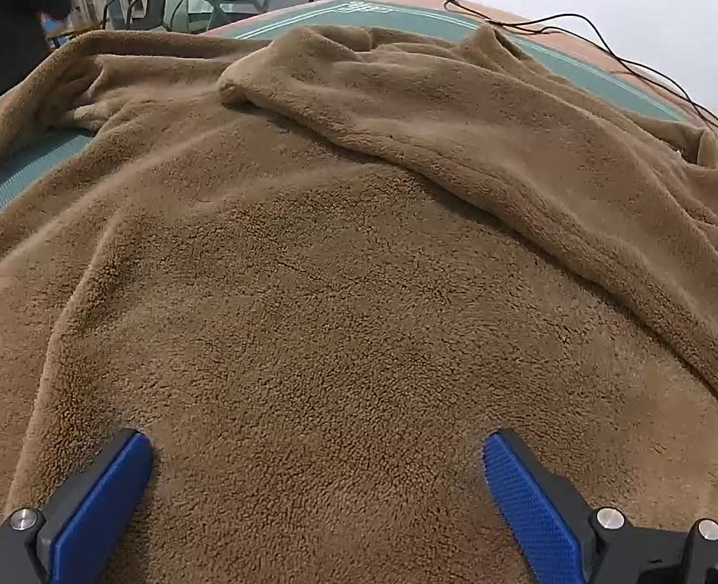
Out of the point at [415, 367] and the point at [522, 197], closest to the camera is the point at [415, 367].
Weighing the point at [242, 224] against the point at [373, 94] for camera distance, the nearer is the point at [242, 224].
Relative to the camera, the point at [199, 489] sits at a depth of 9 cm.
